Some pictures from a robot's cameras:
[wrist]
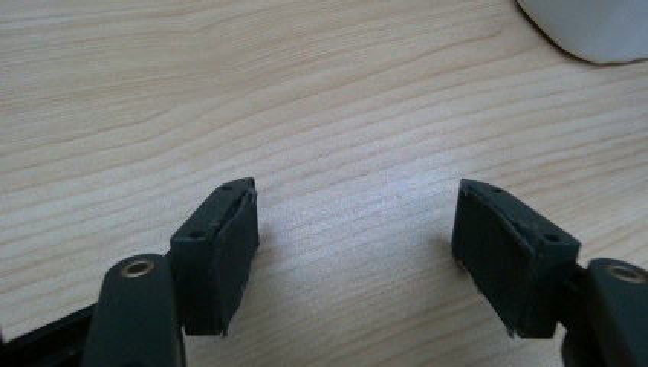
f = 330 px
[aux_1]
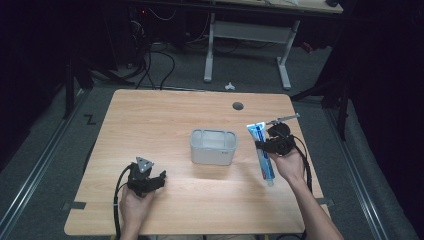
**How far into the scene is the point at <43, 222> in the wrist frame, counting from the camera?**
10.9 cm

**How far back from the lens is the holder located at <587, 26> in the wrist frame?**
14.6 cm

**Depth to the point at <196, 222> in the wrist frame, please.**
6.8 cm

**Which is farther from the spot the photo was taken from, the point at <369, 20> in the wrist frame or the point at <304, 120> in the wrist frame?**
The point at <369, 20> in the wrist frame

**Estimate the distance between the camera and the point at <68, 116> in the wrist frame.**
13.1 cm

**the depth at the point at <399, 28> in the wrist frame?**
16.4 cm

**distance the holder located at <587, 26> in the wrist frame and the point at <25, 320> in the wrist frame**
23.7 cm

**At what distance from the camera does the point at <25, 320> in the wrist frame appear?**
9.4 cm

